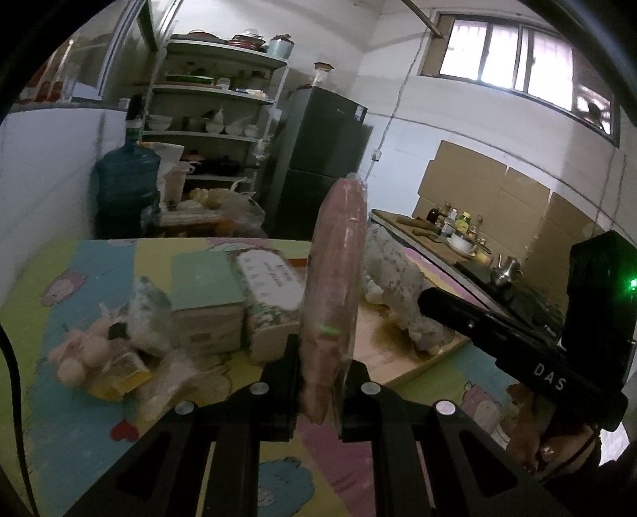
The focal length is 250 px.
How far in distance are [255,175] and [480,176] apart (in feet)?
5.47

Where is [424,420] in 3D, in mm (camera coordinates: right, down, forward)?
(35, 46, 64)

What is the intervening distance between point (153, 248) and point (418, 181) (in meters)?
1.81

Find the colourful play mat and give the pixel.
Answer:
(72, 430)

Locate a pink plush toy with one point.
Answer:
(84, 354)

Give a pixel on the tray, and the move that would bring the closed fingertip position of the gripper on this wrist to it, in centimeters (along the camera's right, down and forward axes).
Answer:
(398,358), offset (10.5, 6.8, 15.6)

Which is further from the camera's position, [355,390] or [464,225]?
[464,225]

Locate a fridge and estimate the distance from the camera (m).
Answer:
(323, 167), 1.892 m

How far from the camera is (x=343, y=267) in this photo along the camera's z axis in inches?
3.25

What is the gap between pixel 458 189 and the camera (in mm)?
1356

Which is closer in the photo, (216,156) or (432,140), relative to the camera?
(432,140)

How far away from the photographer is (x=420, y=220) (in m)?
1.37

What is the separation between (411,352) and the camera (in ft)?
1.00

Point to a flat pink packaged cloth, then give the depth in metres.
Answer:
(337, 278), 0.081 metres

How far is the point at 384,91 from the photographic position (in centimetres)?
171.3

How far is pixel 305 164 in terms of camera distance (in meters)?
1.80

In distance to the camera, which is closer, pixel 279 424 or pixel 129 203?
pixel 279 424

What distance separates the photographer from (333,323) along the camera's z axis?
0.253 feet

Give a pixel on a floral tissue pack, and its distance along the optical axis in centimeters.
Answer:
(271, 294), 23.5 centimeters

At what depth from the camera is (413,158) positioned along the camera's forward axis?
164.5cm

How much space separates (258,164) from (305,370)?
1.97 meters

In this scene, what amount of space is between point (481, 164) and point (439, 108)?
1.957 feet

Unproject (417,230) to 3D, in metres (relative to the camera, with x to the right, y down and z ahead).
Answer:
(0.555, -0.260, 1.242)
